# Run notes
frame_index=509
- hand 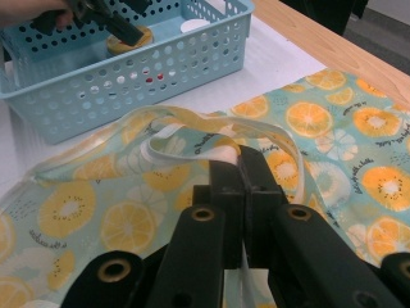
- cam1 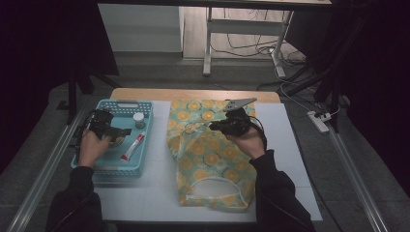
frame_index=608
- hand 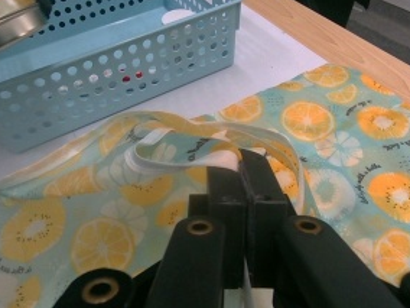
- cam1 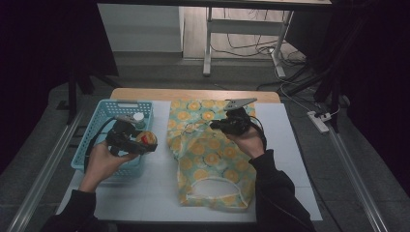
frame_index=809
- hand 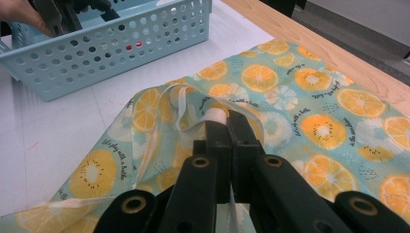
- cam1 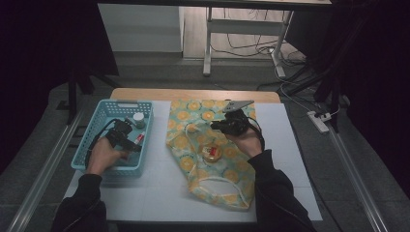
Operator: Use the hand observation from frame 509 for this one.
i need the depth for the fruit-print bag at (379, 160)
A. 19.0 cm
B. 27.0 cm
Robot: B. 27.0 cm
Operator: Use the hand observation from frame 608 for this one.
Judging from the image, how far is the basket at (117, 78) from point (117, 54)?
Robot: 2.6 cm.
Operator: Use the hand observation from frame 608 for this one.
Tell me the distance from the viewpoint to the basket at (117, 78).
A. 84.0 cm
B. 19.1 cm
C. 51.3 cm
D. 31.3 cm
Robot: D. 31.3 cm
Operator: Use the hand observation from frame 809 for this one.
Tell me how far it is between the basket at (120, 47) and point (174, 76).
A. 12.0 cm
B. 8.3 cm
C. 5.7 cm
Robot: B. 8.3 cm
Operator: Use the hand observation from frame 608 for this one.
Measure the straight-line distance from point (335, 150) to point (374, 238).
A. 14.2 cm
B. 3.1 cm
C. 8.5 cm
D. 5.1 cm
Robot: C. 8.5 cm
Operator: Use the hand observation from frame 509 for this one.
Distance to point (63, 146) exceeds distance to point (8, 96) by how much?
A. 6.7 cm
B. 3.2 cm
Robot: A. 6.7 cm
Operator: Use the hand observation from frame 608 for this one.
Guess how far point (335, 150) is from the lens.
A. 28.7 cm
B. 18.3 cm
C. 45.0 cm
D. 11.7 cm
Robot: A. 28.7 cm
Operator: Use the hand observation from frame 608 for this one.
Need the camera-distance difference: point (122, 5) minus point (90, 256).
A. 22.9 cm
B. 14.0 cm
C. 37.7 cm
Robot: A. 22.9 cm
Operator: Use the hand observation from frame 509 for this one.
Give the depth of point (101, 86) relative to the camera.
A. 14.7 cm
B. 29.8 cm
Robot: B. 29.8 cm
